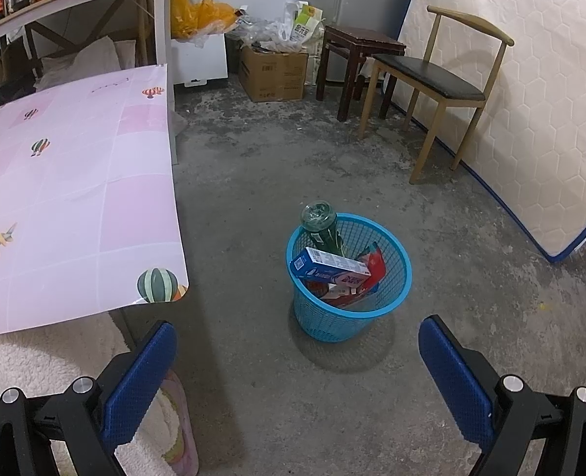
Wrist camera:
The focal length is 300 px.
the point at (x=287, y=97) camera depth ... 1.51 metres
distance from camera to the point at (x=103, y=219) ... 0.24 metres
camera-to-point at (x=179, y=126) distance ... 1.23 metres
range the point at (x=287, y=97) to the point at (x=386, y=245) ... 1.19 metres
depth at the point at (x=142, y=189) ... 0.27 metres
